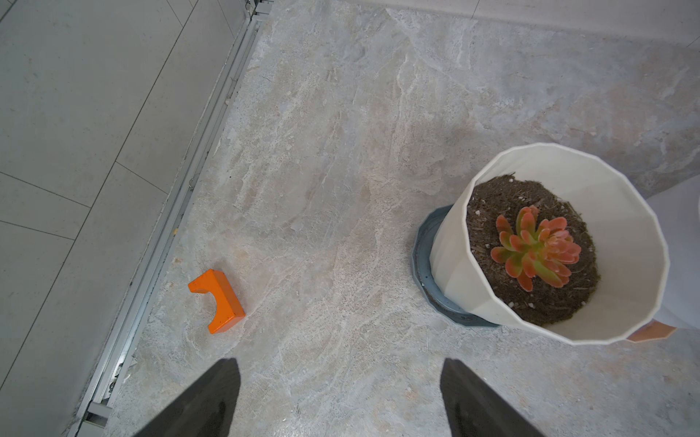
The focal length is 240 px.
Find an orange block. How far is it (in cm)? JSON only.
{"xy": [218, 299], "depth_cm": 26.4}
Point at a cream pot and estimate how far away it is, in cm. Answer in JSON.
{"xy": [454, 265], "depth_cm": 19.6}
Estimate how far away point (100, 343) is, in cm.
30.4
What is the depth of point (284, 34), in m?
0.404
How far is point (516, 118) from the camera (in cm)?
34.7
